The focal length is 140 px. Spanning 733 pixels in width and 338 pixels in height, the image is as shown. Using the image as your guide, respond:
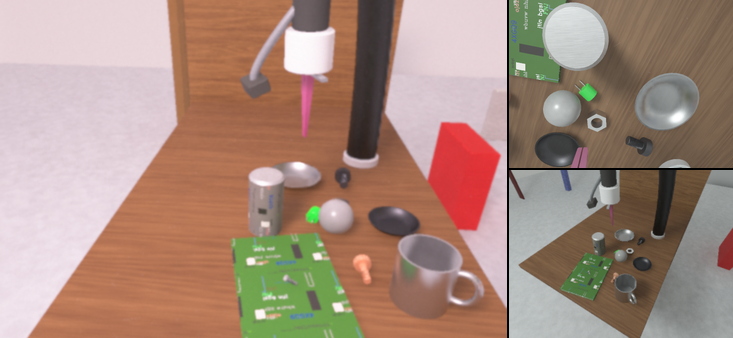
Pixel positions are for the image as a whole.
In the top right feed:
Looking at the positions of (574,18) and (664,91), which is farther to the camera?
(664,91)

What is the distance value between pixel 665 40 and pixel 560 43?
0.654ft

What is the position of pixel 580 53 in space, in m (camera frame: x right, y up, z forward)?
(-0.042, 0.031, 0.145)

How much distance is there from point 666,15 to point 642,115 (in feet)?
0.64

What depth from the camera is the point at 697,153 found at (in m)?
0.39

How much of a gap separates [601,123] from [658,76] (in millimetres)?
151

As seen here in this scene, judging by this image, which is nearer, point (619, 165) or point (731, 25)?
point (731, 25)

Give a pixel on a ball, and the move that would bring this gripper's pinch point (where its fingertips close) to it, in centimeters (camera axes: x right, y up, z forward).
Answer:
[562, 108], offset (-6.7, 1.0, 11.9)

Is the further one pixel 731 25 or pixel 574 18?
pixel 731 25

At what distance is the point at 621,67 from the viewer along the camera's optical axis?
0.925 feet

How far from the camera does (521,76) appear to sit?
263 millimetres

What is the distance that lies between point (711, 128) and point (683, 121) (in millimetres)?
103

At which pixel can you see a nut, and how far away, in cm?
(595, 124), 31.1 cm

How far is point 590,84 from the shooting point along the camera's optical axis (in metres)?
0.29

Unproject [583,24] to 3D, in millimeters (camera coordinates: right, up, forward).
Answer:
(-36, 57, 136)

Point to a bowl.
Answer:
[666,101]

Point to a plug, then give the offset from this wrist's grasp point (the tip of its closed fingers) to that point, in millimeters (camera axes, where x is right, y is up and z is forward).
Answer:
[586, 91], offset (-33, 36, 153)

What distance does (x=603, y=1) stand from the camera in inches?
9.35

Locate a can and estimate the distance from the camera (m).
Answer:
(575, 36), 0.138 m

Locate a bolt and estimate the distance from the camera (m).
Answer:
(641, 145), 0.325 m

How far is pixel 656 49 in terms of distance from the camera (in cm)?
27.8

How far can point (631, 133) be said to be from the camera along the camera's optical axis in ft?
1.12

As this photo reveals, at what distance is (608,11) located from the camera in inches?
9.60
